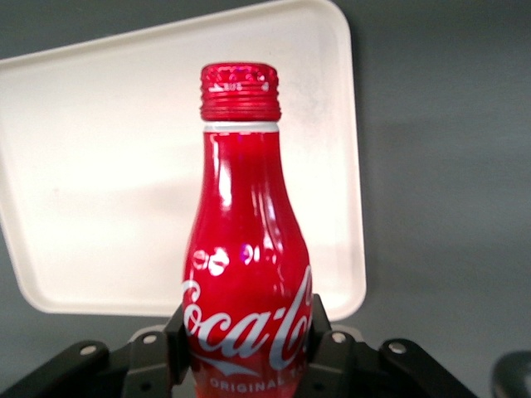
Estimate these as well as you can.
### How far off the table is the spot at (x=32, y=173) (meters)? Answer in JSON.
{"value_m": 0.000}

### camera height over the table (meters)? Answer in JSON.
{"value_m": 0.282}

